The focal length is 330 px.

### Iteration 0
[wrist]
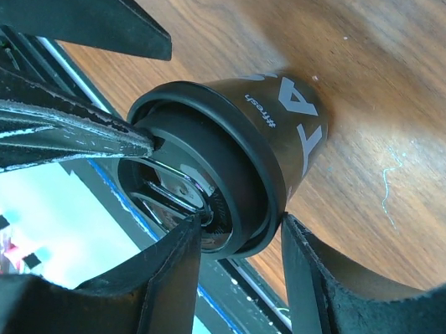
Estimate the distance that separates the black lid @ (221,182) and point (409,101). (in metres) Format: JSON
{"result_m": 0.119}
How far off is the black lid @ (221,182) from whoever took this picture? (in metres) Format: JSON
{"result_m": 0.123}
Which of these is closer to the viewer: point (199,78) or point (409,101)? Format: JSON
{"result": "point (409,101)"}

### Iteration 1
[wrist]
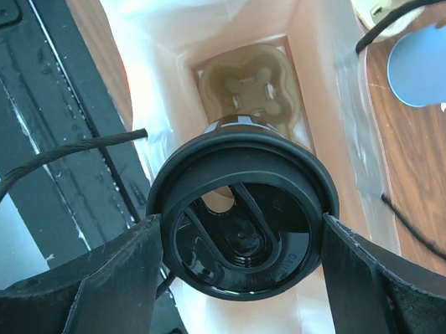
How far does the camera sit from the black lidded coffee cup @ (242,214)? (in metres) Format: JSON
{"result_m": 0.140}
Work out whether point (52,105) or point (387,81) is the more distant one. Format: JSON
{"result": "point (387,81)"}
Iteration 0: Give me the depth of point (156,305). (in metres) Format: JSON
{"result_m": 0.071}
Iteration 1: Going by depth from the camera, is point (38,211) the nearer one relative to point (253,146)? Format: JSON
{"result": false}
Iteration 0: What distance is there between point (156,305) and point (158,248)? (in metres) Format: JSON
{"result_m": 0.029}
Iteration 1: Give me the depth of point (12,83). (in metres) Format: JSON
{"result_m": 0.380}
